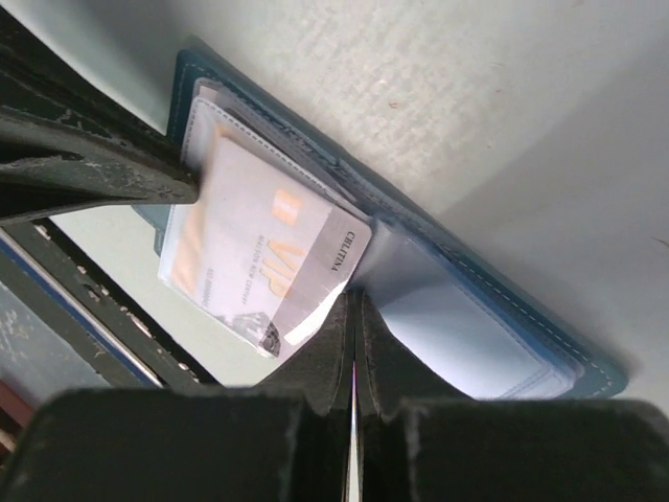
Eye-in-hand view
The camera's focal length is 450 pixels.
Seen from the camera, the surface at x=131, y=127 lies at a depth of 5.3 inches.
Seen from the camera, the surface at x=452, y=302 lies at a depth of 5.2 inches.
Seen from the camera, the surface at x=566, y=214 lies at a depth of 4.1 inches.
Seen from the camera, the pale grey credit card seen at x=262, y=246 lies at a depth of 6.0 inches.
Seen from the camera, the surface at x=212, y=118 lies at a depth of 5.3 inches.
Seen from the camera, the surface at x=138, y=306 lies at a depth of 10.3 inches.
